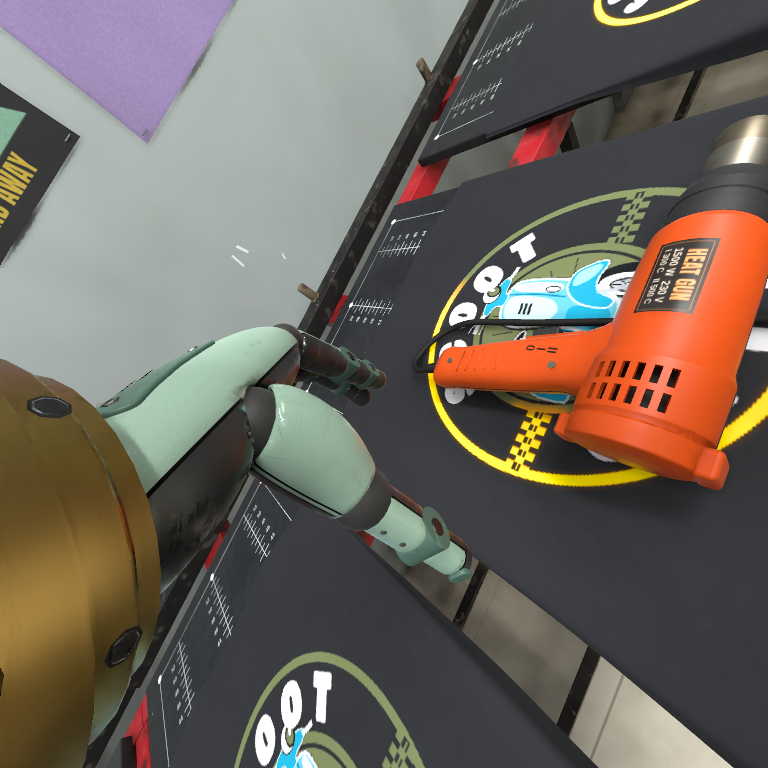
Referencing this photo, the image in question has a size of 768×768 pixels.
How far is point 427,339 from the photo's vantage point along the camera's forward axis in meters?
0.417

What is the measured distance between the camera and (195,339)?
591 mm

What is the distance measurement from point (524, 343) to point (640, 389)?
0.100 m

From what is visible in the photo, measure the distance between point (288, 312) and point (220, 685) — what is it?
0.608 metres

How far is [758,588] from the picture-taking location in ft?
0.572

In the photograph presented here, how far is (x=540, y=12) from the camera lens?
0.539m

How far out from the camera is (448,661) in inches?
10.16

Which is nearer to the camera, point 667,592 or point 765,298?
point 667,592

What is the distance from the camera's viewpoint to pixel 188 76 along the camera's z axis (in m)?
0.502

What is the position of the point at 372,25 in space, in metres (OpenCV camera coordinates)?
(-0.023, -0.730, 0.656)

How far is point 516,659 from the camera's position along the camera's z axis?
87.2 centimetres

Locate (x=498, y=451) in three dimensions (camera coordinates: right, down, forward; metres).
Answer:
(0.106, 0.062, 0.298)

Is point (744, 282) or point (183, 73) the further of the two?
point (183, 73)

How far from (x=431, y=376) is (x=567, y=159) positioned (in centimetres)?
29.9

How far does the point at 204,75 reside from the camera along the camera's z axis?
51.3 cm

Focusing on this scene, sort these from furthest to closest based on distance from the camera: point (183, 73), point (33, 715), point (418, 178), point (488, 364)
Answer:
point (418, 178) > point (183, 73) > point (488, 364) > point (33, 715)

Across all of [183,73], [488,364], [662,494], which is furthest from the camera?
[183,73]

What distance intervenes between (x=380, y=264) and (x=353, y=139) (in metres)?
0.337

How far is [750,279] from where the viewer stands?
0.181m

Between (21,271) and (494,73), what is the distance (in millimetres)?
801

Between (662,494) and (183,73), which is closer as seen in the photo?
(662,494)

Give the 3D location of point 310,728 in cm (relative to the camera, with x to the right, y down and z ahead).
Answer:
(-7.2, 33.7, 31.5)

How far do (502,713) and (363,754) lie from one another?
141mm
